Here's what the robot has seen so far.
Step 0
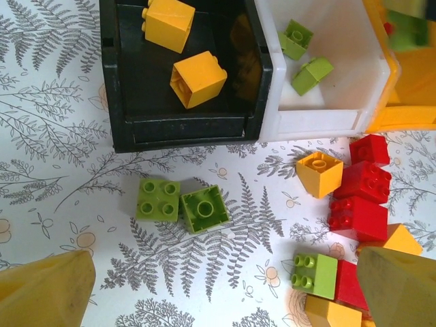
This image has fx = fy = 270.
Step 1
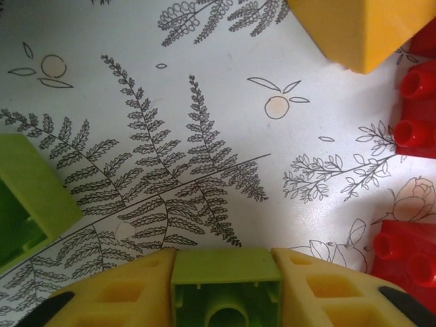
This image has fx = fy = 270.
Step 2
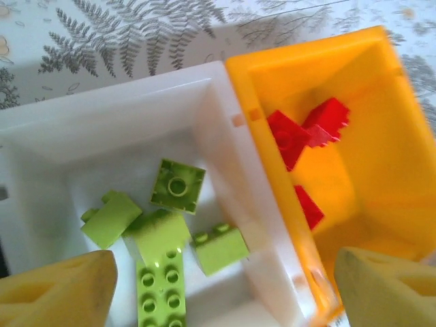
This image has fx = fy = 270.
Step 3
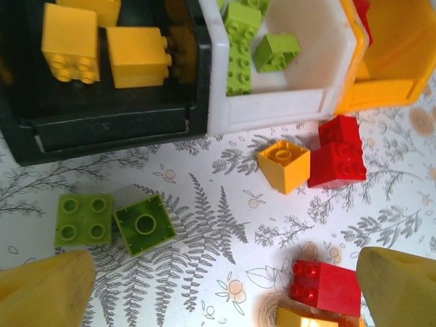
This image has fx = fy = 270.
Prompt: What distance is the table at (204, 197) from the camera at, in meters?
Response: 0.213

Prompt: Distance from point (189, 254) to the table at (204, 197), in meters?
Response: 0.044

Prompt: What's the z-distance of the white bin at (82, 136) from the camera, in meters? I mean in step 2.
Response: 0.146

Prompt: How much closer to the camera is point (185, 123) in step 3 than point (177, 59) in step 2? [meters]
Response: 0.038

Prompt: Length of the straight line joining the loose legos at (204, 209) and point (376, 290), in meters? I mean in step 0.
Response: 0.147

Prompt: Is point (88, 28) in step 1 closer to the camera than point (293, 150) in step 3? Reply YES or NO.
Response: YES

